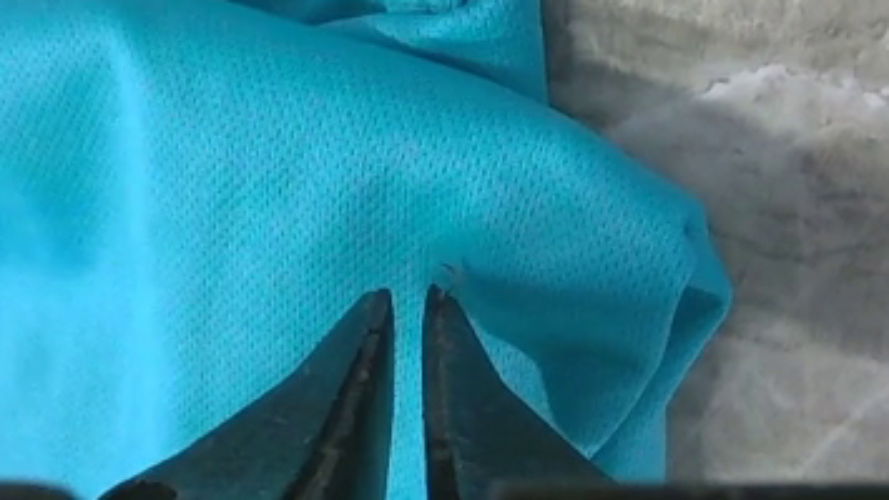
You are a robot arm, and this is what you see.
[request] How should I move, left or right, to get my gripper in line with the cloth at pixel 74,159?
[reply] Left.
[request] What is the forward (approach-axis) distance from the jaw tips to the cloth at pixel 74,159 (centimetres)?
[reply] 3.8cm.
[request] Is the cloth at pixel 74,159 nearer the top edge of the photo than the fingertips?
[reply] Yes.
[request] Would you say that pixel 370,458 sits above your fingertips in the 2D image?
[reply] No.
